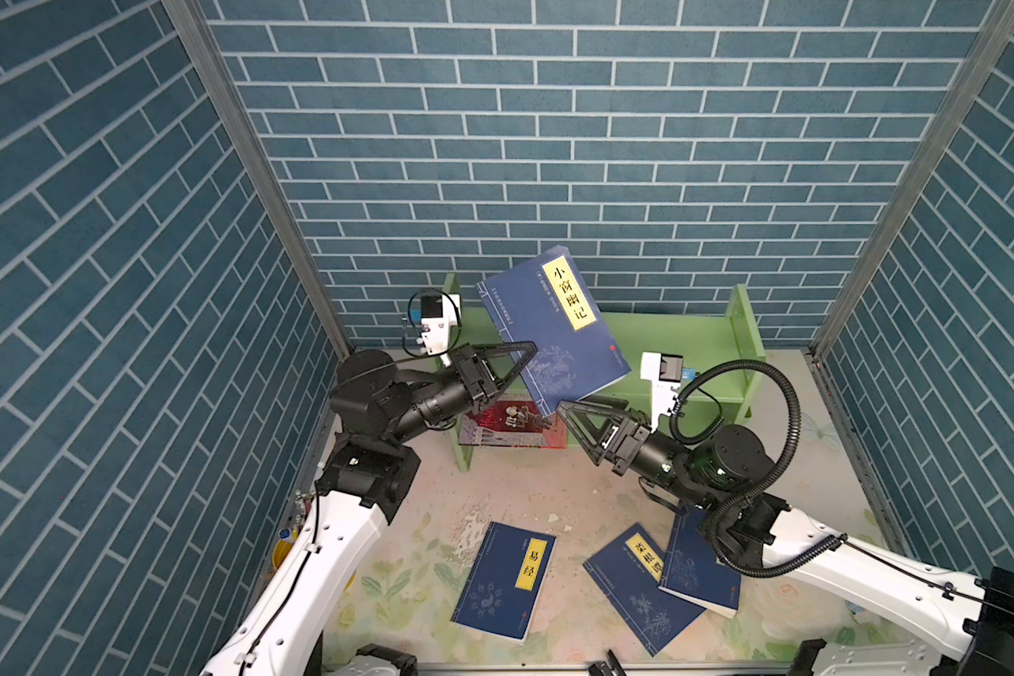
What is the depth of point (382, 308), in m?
1.188
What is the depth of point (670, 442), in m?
0.576
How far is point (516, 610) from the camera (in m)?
0.831
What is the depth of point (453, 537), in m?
0.932
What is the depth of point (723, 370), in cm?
53.1
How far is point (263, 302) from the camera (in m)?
0.949
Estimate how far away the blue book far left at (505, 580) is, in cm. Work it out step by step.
Edge pixels: (469, 570), (541, 590)
Physical span ≈ 13.4 cm
Span in pixels = √((541 − 469)² + (590 − 570)²) = 75 px
Focal length ≈ 500 px
Distance from the camera = focal length × physical span ÷ span in pixels = 500 × 13.4 ÷ 75 = 89.3 cm
